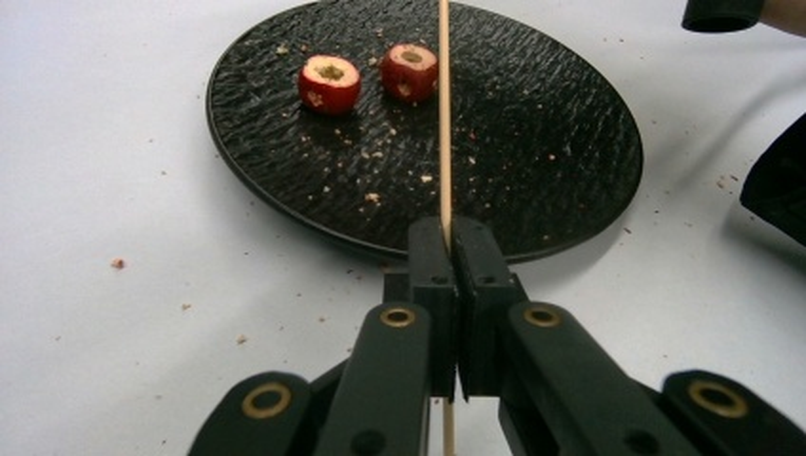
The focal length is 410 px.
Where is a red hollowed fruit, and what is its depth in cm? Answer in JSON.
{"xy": [327, 80], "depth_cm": 18.9}
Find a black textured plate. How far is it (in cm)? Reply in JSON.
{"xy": [546, 139], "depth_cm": 20.9}
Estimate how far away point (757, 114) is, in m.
0.273
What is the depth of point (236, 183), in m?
0.181
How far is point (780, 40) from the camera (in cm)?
35.1
